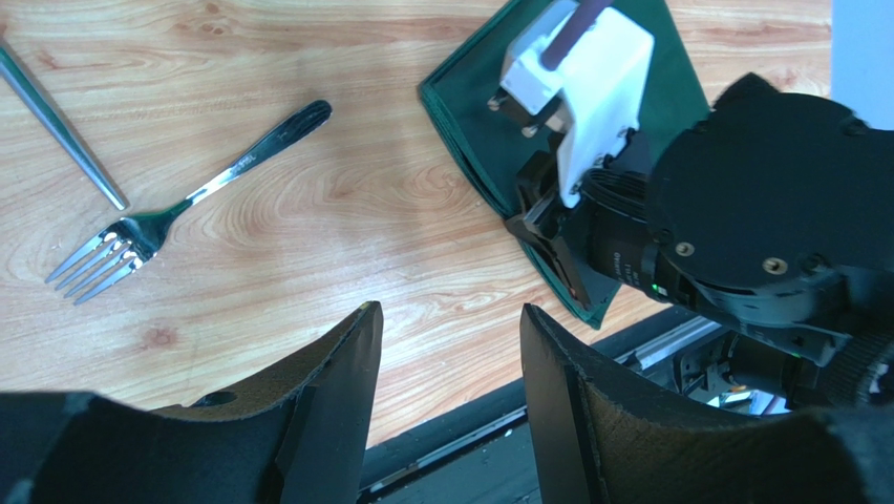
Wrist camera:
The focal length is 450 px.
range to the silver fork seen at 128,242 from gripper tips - 18.4 centimetres.
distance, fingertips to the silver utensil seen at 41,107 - 21.7 centimetres.
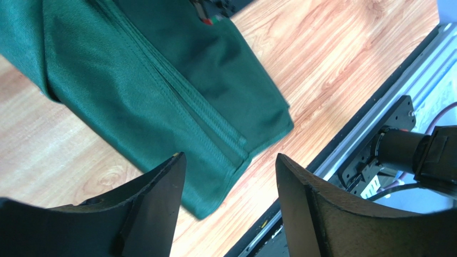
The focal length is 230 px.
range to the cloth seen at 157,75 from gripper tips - 11.2 centimetres.
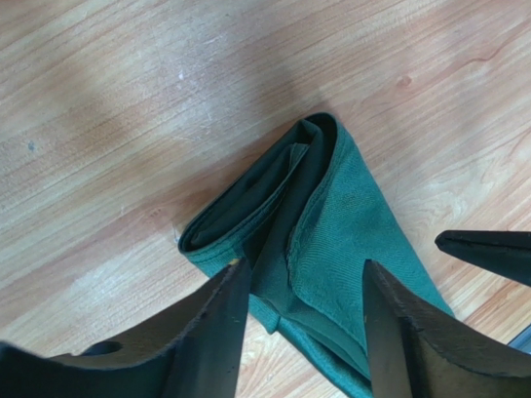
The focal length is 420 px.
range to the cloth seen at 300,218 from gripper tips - 3.3 centimetres.
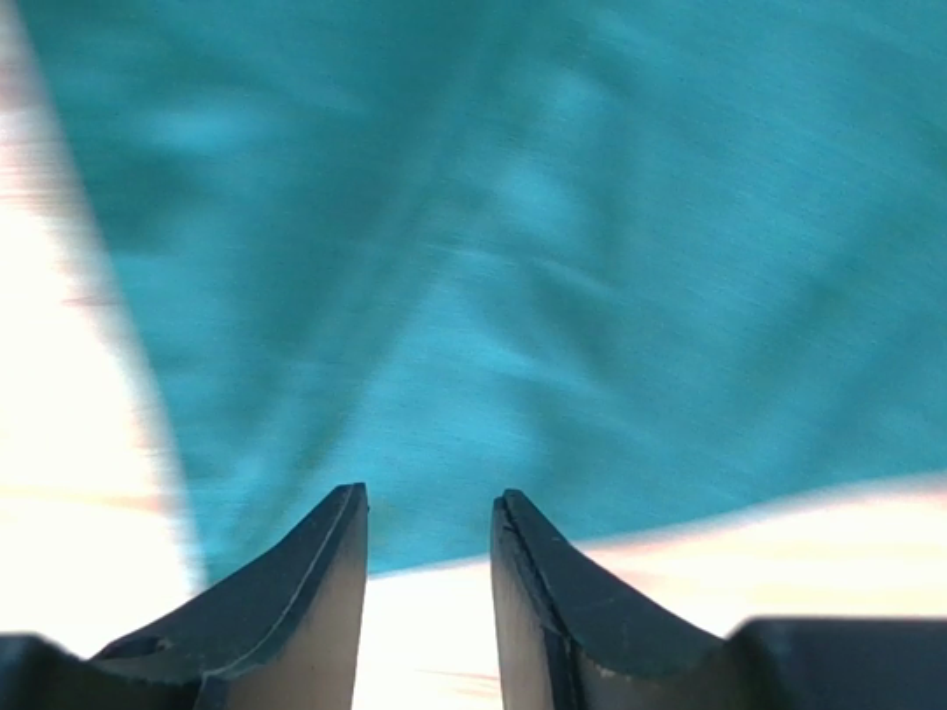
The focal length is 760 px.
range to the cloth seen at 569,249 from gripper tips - 8.7 centimetres.
